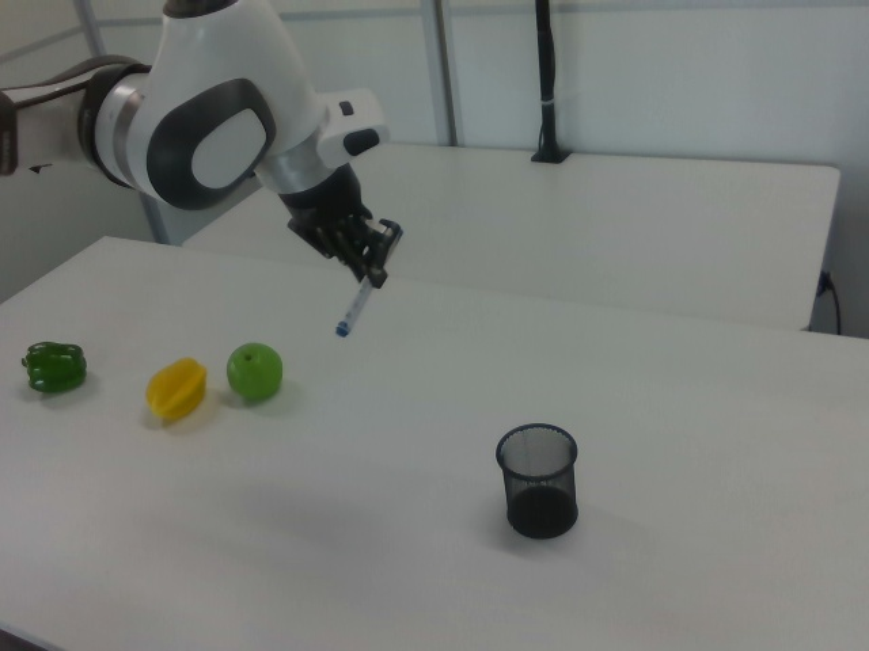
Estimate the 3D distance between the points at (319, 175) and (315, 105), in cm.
6.2
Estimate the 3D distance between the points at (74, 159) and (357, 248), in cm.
27.7
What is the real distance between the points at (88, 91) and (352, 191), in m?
0.242
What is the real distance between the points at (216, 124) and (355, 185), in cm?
19.0
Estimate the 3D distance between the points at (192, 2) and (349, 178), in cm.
21.3
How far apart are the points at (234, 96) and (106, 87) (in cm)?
11.2
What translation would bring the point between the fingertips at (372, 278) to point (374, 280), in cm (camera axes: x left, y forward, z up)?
-0.3, -2.3, -0.3
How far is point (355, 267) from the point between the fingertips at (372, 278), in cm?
2.7
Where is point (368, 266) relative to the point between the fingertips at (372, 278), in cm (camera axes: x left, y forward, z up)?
0.1, -4.8, 1.0
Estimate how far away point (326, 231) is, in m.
0.836
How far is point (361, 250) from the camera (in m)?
0.846
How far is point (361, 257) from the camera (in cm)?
85.2
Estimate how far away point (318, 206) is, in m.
0.769
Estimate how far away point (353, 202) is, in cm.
79.0
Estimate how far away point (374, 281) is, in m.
0.889
